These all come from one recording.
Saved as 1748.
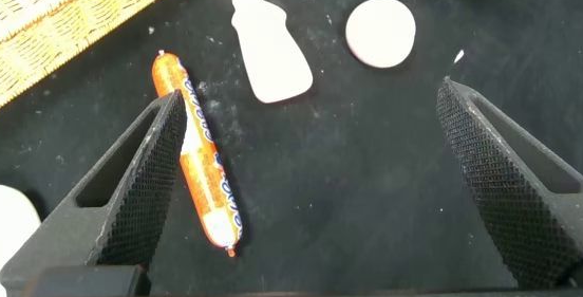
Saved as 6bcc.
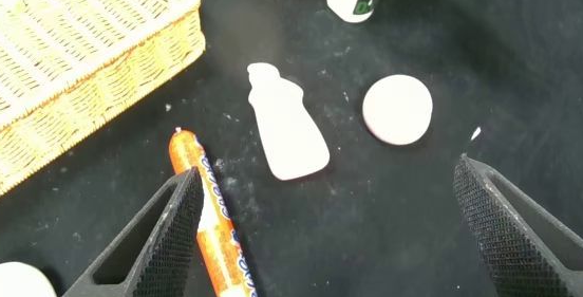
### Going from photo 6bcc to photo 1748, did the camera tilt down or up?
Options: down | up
down

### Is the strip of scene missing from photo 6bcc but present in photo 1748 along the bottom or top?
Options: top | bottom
bottom

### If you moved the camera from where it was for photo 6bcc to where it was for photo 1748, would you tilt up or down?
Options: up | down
down

